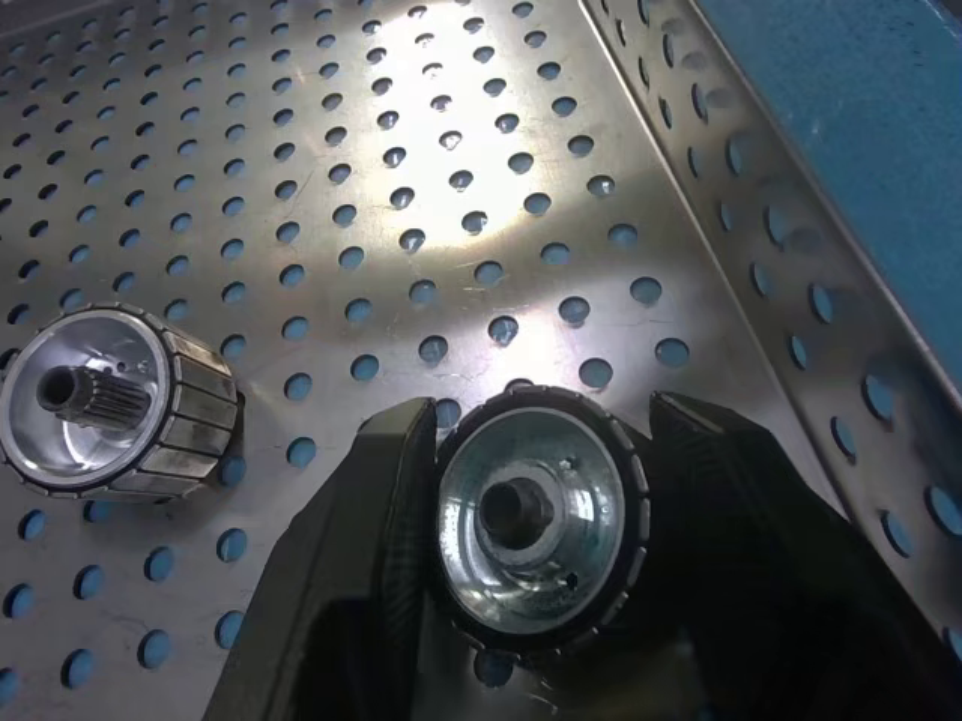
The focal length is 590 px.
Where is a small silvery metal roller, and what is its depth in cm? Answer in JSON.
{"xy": [540, 518], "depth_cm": 8.7}
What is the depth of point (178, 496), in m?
0.114
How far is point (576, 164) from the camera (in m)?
0.132
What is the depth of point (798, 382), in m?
0.093
